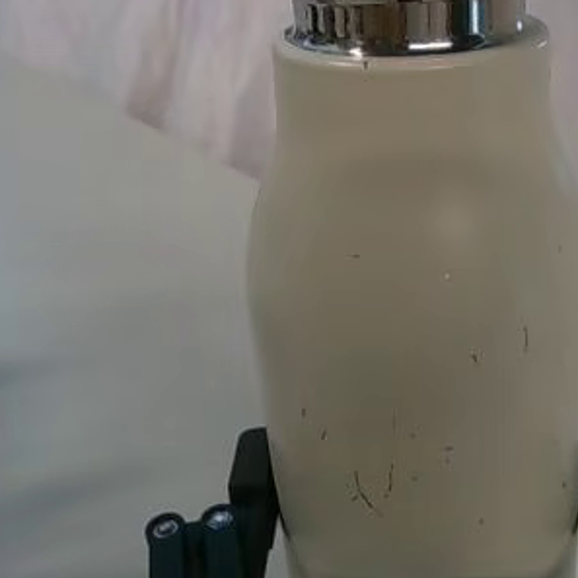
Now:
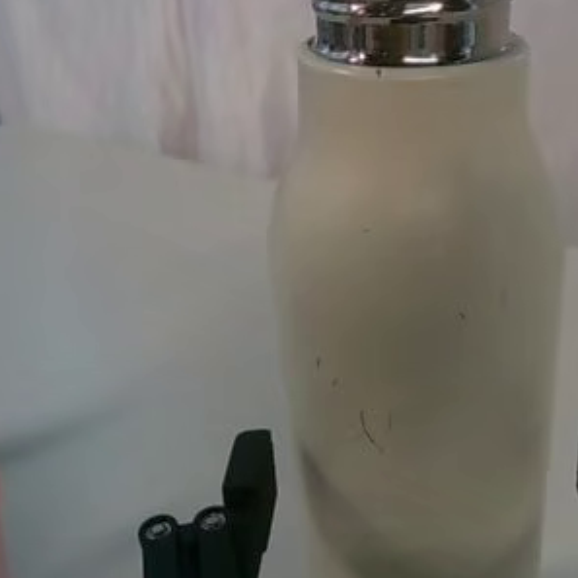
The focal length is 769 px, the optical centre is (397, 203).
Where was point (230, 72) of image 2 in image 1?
[220, 55]
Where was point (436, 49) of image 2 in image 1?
moved
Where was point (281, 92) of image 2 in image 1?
[265, 87]
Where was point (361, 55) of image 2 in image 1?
moved
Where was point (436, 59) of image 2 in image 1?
moved
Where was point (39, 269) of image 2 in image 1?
out of view
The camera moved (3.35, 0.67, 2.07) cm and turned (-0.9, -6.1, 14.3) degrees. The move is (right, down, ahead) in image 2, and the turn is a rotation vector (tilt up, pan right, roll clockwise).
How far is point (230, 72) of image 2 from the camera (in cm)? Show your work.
Same point in image 1: (220, 55)
Lens distortion: small
Corrected for the turn = (220, 55) rotated by (0.9, 6.1, -14.3) degrees = (272, 83)
Disparity in x = 272 − 230 = 42 px
Pixels from centre = 272 − 397 = -125 px
Depth = (focal length × move right − pixels from centre × move ahead) / disparity = (769 × 3.35 − (-125) × 2.07) / 42 = (2576.15 − (-258.75)) / 42 = 2834.9 / 42 = 67.5 cm
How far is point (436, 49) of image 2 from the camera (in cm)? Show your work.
Same point in image 1: it moved, so can't triangulate
Depth ≈ 13.3 cm
